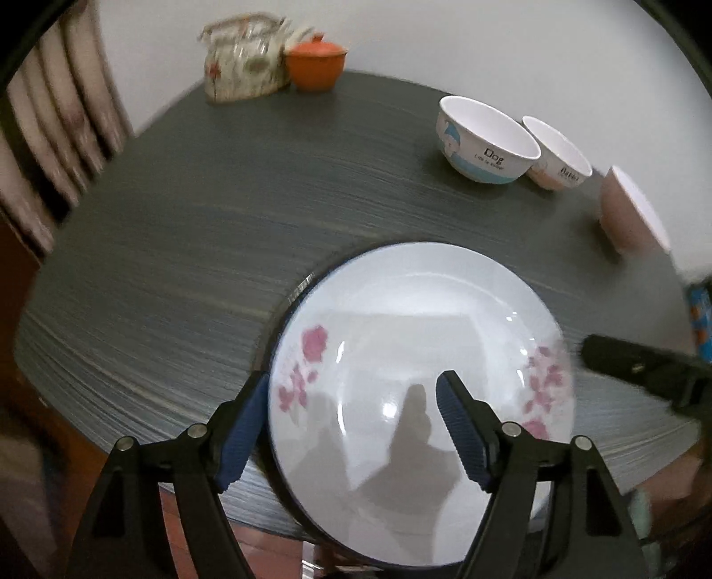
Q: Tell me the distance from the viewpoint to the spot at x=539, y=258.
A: 22.1 cm
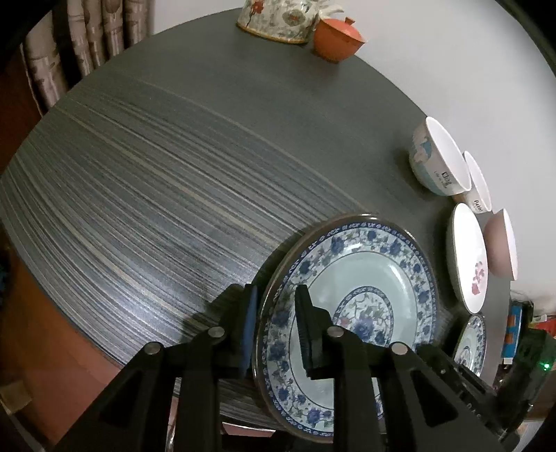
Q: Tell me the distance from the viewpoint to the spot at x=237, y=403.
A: 11.5 cm
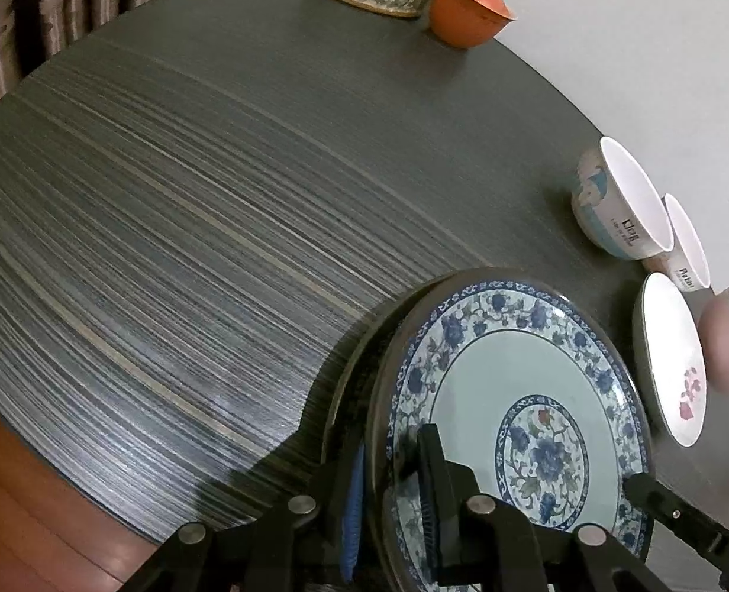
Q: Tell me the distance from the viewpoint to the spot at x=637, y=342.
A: 22.6 cm
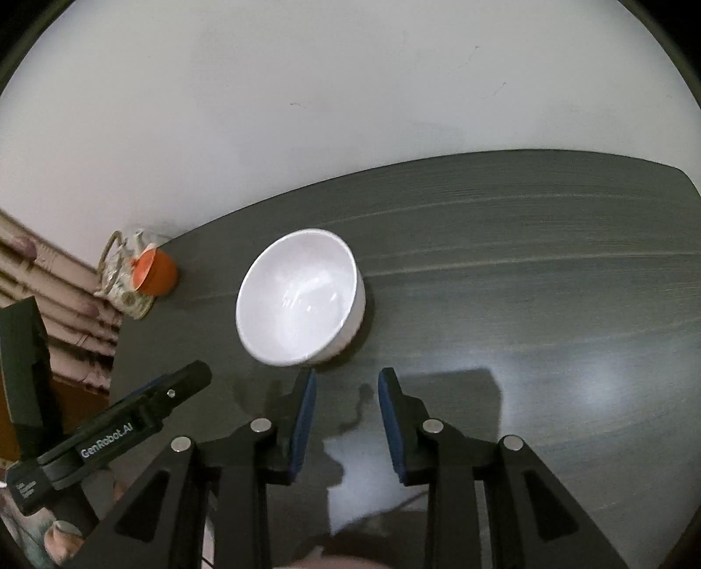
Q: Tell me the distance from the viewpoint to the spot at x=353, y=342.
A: 24.1 cm
